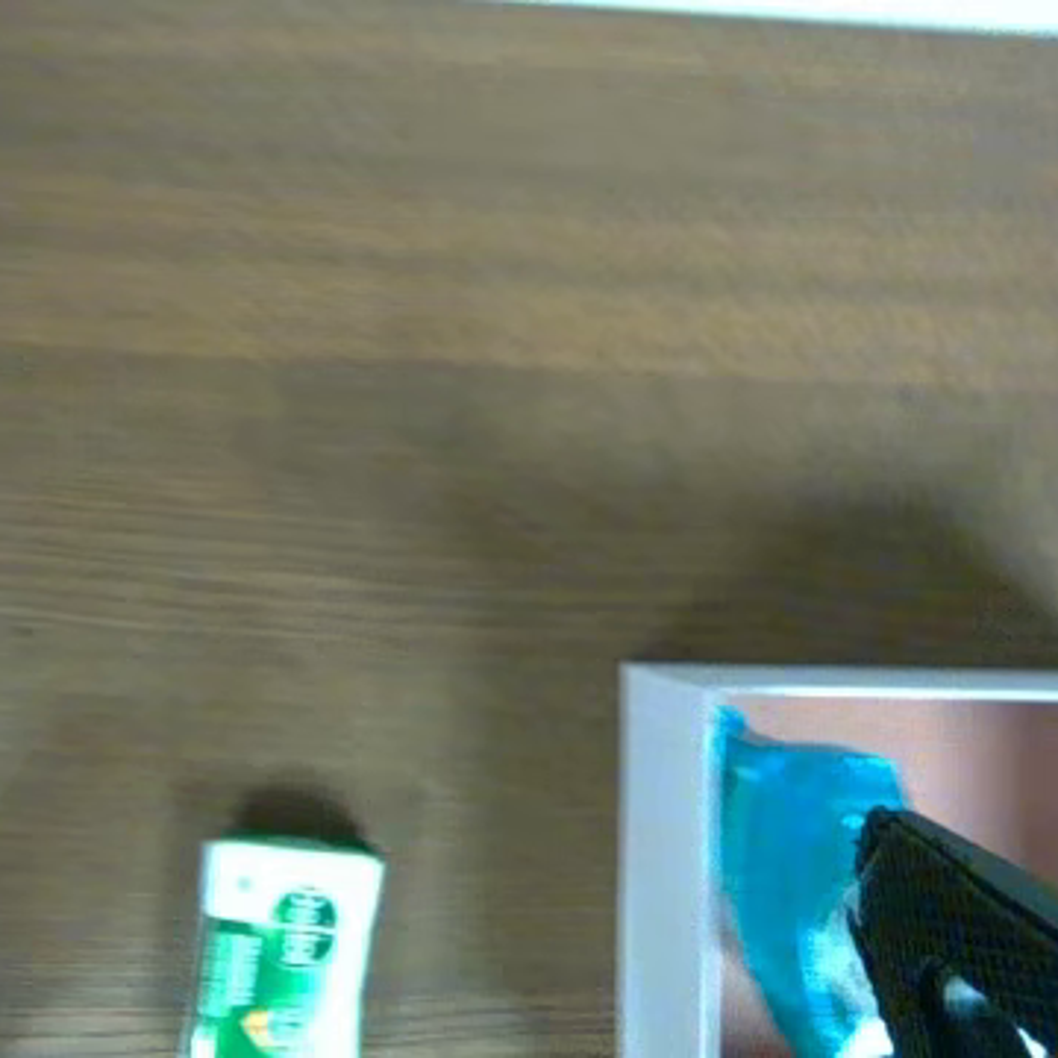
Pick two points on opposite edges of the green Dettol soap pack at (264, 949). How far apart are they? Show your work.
Actual span ≈ 5.5 cm
Endpoints: (201, 944), (365, 958)
Span in the image = √((365 - 201)² + (958 - 944)²) = 165 px
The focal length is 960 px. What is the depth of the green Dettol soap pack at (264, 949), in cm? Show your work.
Depth = focal length · actual span / span in the image = 960 · 5.5 / 165 = 32.0 cm
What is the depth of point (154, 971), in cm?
34.5
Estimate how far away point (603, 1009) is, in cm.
34.9
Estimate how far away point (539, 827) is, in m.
0.353
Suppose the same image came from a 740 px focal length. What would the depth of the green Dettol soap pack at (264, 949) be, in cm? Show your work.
Depth = focal length · actual span / span in the image = 740 · 5.5 / 165 = 24.7 cm
